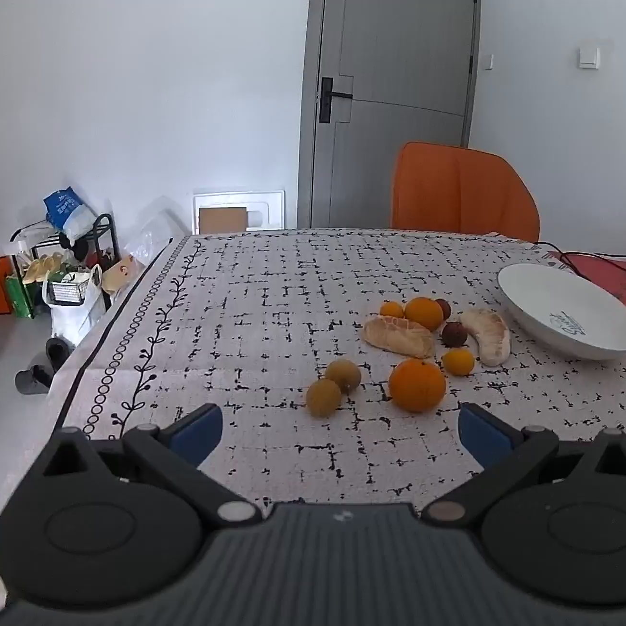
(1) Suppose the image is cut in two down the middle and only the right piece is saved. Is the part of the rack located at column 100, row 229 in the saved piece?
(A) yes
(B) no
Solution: (B) no
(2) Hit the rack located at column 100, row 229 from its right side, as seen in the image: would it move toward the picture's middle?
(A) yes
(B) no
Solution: (B) no
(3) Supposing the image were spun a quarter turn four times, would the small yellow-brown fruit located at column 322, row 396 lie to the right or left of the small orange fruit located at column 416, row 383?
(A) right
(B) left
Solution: (B) left
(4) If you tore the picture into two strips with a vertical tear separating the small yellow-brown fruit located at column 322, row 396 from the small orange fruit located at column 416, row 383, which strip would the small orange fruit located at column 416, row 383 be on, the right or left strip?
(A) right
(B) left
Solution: (A) right
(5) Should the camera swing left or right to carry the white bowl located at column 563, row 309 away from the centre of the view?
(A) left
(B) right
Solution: (A) left
